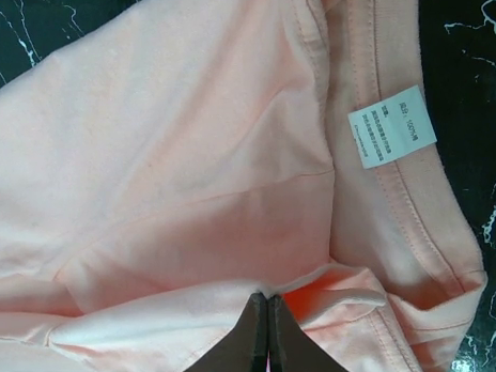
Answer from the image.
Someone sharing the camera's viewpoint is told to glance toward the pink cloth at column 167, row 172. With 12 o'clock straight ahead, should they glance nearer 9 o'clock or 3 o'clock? 9 o'clock
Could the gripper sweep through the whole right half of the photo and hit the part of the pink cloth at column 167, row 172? No
